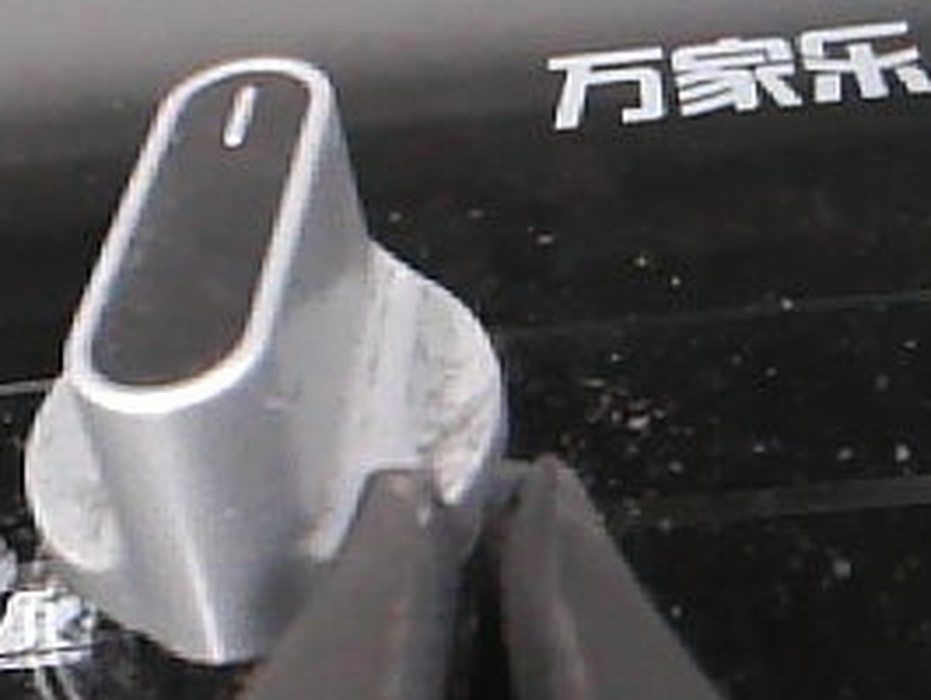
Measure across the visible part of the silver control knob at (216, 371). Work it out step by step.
True size ≈ 4.0 cm
Edge pixels: (25, 489), (398, 260)
Apparent size = √((398 - 25)² + (489 - 260)²) = 438 px
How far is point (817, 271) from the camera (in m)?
0.193
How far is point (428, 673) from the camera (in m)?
0.086
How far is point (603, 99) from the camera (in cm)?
22.5
